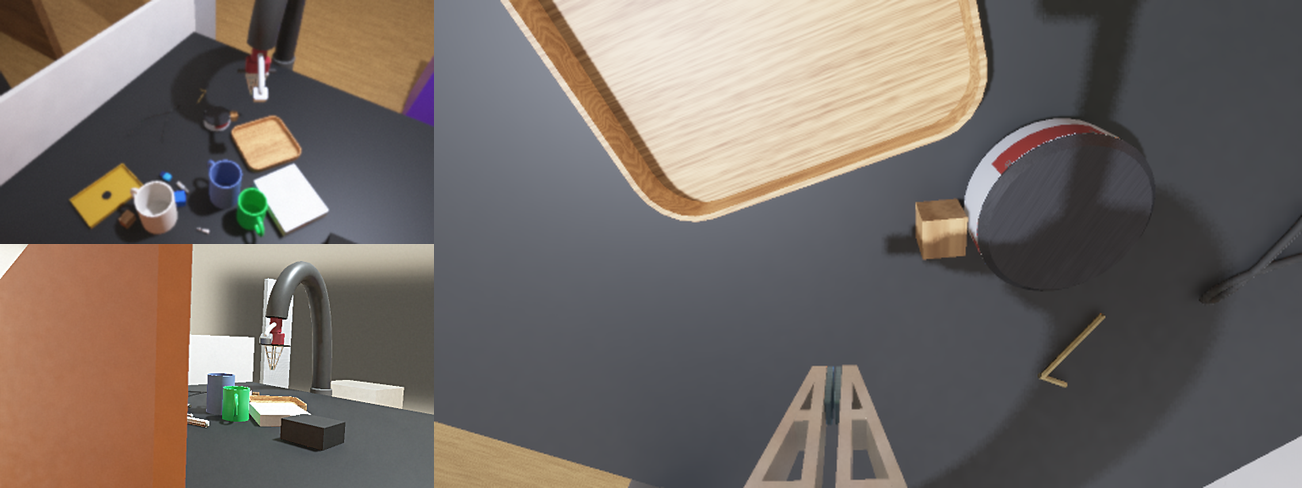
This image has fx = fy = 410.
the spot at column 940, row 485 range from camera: 37.0cm
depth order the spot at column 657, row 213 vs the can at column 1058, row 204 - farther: the spot at column 657, row 213
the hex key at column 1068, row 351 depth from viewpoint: 28.4cm
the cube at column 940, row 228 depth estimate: 20.7cm
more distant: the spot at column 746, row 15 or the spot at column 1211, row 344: the spot at column 1211, row 344
